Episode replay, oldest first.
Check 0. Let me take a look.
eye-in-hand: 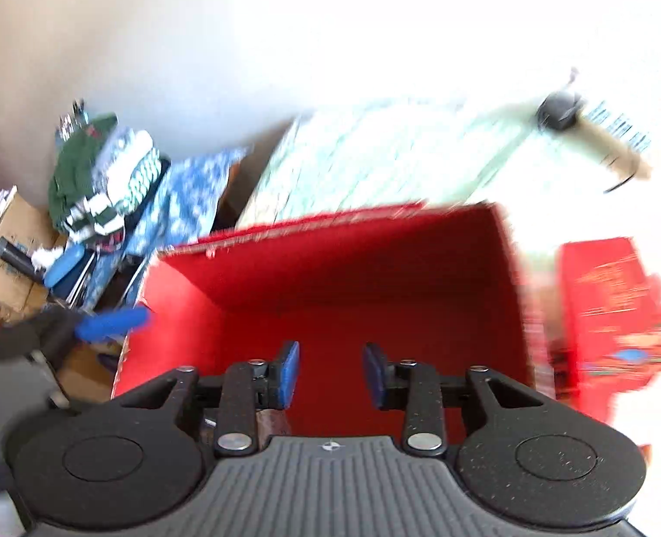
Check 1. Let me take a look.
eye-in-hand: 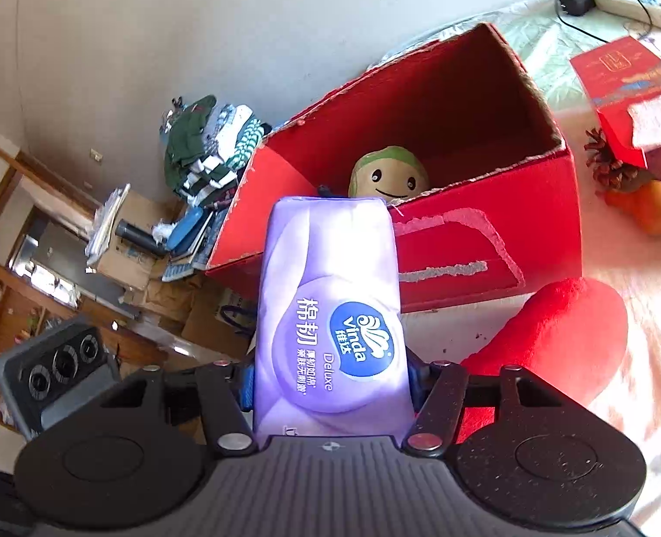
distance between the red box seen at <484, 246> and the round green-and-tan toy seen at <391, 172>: 125 mm.
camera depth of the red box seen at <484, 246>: 156 mm.
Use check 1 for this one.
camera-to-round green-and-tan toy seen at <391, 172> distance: 257 mm.
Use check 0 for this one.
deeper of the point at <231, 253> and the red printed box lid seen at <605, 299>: The point at <231, 253>.
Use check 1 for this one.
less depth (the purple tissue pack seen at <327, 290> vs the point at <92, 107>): The purple tissue pack seen at <327, 290>.
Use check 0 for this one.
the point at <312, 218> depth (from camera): 227 mm.
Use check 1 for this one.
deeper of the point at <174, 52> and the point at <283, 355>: The point at <174, 52>.
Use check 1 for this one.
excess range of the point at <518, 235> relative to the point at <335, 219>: 30 mm.
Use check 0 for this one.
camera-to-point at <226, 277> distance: 297 mm.
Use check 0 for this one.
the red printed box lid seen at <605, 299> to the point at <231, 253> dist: 288 mm.
